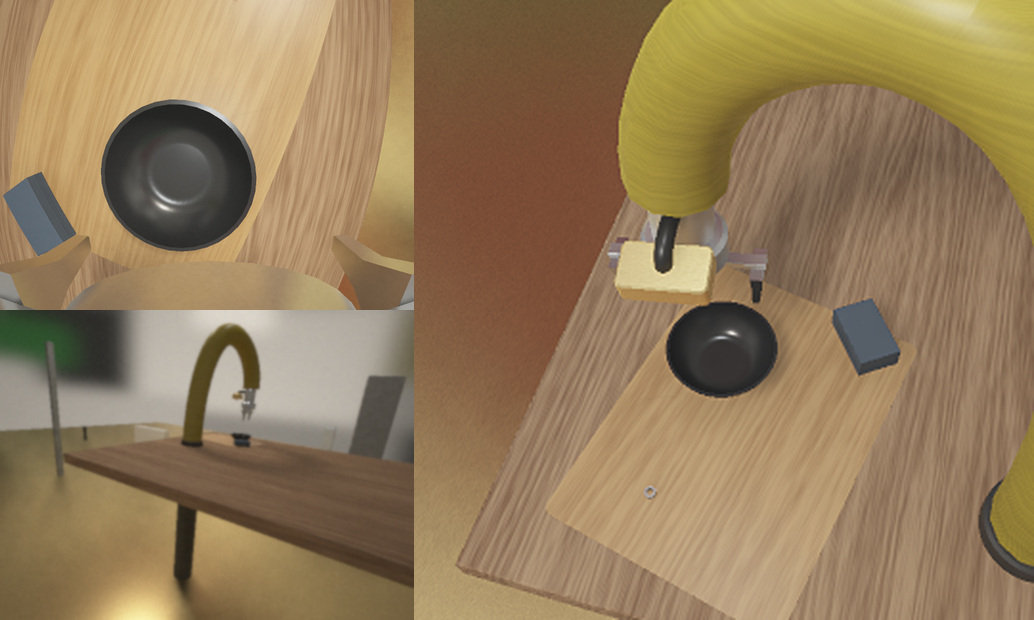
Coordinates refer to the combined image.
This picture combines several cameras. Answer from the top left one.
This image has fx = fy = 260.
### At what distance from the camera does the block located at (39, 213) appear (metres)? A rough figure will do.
0.19m

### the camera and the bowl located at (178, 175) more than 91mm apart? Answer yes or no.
yes

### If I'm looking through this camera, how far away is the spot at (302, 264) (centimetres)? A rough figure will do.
21cm

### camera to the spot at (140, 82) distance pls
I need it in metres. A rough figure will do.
0.19m

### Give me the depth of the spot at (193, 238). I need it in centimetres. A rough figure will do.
18cm

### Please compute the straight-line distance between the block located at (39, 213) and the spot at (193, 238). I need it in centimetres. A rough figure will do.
13cm

